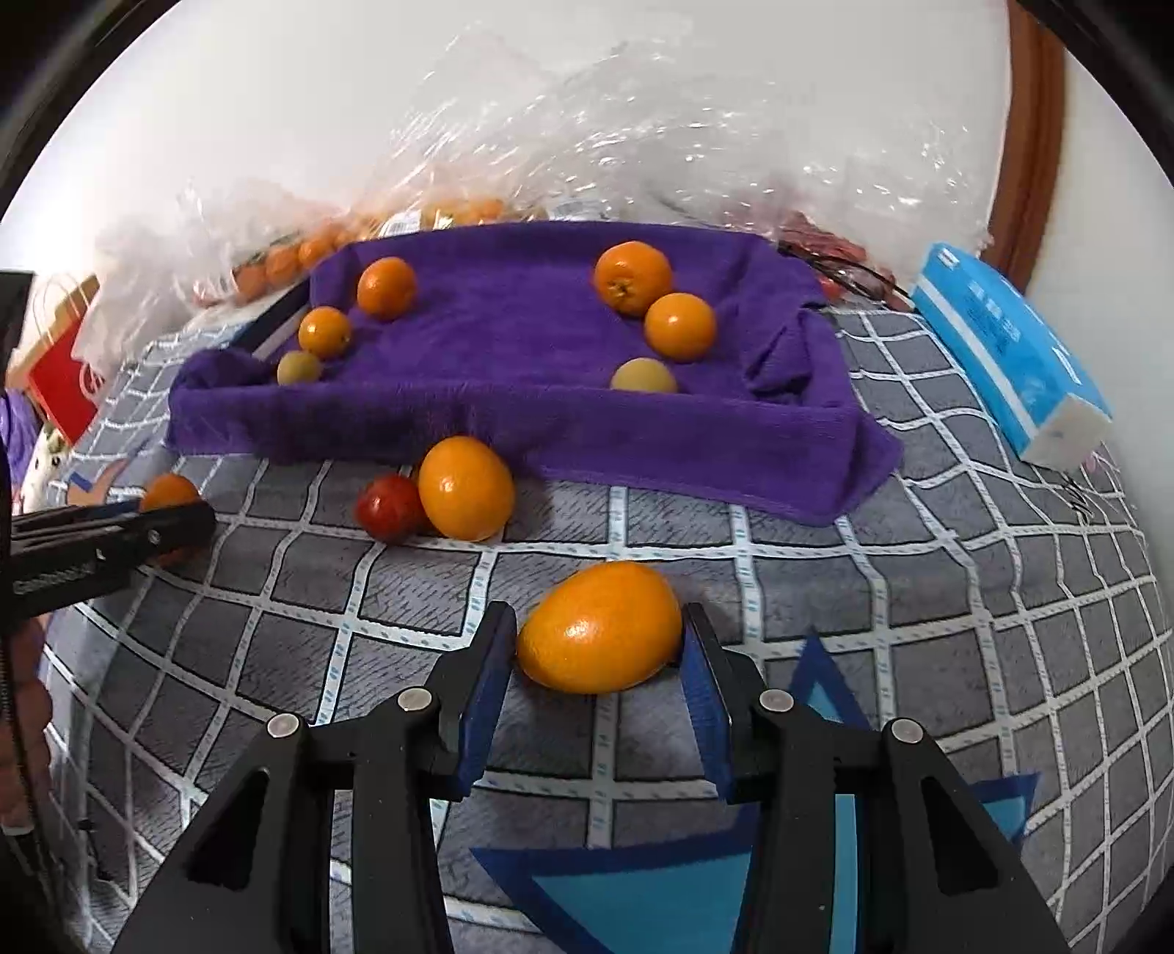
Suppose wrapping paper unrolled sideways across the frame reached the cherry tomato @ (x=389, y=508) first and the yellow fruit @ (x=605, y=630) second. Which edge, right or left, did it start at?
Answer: left
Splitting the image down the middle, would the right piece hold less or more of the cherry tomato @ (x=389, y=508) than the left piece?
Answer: less
